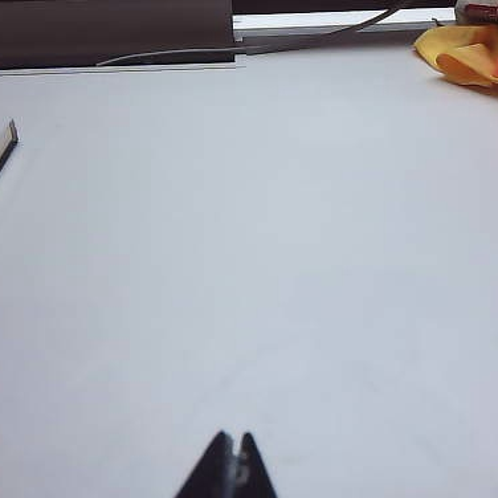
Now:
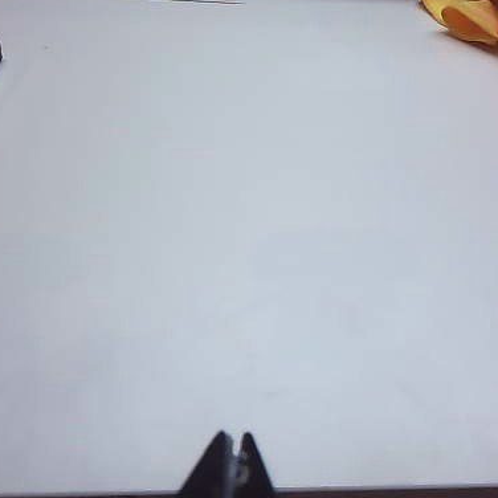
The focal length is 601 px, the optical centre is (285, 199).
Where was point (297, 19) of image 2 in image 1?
[297, 77]
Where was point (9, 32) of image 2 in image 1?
[24, 116]
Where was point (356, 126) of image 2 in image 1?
[360, 179]
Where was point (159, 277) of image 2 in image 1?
[175, 346]
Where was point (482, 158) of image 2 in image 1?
[486, 201]
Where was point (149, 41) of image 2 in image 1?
[156, 112]
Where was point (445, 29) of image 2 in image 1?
[441, 75]
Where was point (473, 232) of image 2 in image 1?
[481, 277]
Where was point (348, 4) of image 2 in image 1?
[346, 59]
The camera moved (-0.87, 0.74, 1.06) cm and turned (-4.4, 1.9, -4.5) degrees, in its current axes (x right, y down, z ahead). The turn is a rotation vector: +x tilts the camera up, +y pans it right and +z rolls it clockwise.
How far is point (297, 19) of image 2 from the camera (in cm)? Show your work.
Same point in image 1: (297, 77)
Lens distortion: small
Without the rotation = (297, 77) rotated by (4.4, -1.9, 4.5) degrees = (289, 29)
Parallax in y = 29 - 19 = 10 px
Pixels from centre = 29 - 199 = -170 px
Depth = (focal length * move down - pixels from centre * move ahead) / parallax = (601 * 0.74 - (-170) * 1.06) / 10 = (444.74 - (-180.2)) / 10 = 624.94 / 10 = 62.5 cm
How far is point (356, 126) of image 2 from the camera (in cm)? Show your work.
Same point in image 1: (360, 179)
Lens distortion: small
Without the rotation = (360, 179) rotated by (4.4, -1.9, 4.5) degrees = (343, 138)
Parallax in x = 343 - 356 = -13 px
Pixels from centre = 343 - 285 = 58 px
Depth = (focal length * move right - pixels from centre * move ahead) / parallax = (601 * (-0.87) - 58 * 1.06) / (-13) = (-522.87 - 61.48) / (-13) = -584.35 / (-13) = 45.0 cm
